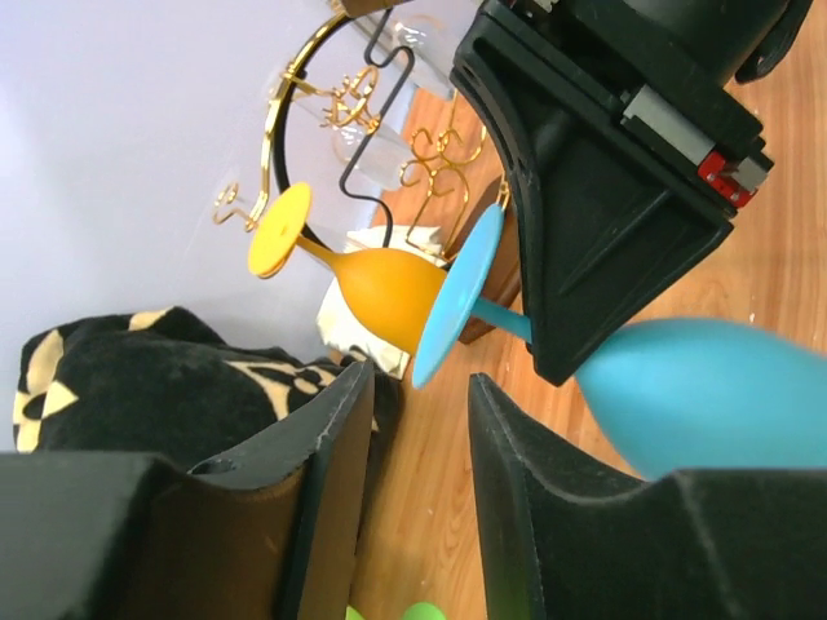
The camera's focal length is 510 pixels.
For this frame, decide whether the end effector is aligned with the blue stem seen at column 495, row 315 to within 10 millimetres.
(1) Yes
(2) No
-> 2
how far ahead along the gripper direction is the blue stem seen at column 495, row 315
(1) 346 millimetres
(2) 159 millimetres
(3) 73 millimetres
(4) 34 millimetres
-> 4
